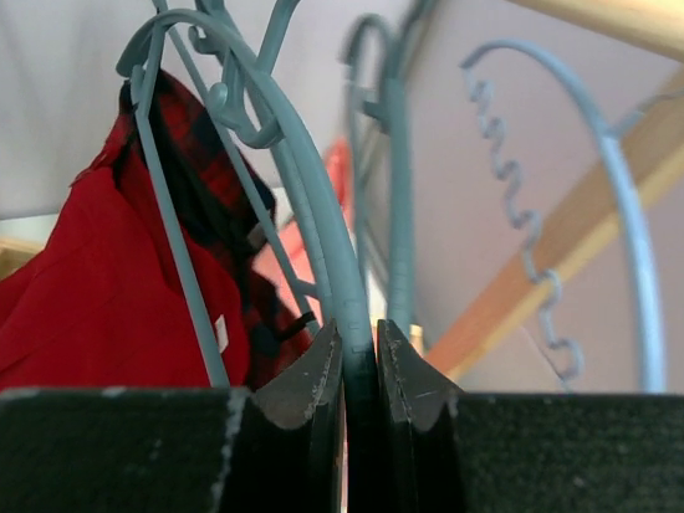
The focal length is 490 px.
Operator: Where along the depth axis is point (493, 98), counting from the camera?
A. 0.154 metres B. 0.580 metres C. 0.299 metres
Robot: B
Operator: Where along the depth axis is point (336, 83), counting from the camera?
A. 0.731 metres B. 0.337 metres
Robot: A
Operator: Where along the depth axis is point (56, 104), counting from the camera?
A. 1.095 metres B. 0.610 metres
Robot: B
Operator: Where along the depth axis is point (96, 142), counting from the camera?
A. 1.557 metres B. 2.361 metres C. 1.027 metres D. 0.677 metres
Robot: D
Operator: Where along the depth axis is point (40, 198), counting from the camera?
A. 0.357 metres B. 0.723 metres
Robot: B
